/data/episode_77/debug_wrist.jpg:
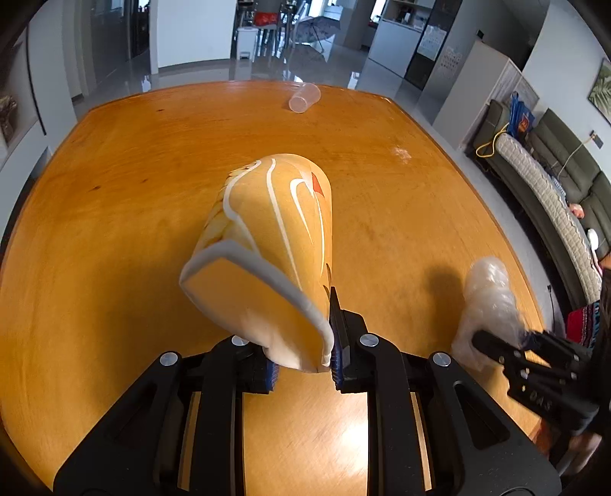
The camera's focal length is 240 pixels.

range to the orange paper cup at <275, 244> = 6.8 centimetres.
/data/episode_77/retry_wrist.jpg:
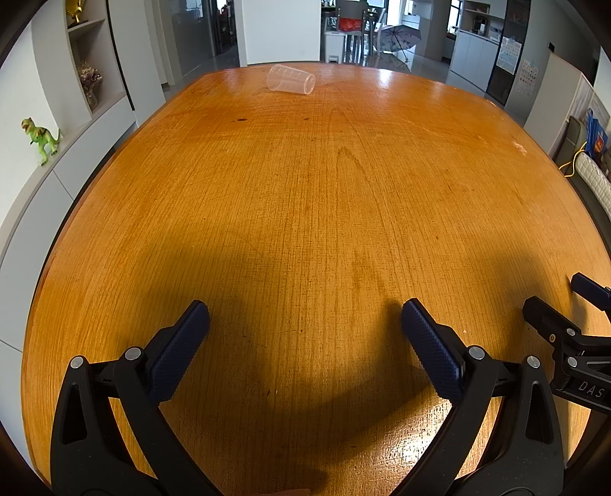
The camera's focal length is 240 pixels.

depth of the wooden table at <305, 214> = 15.5 centimetres.
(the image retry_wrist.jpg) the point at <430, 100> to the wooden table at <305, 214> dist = 34.1 centimetres.
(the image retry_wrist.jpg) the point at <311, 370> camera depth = 10.2 centimetres.
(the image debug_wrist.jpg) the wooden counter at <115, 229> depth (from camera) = 16.9 centimetres.
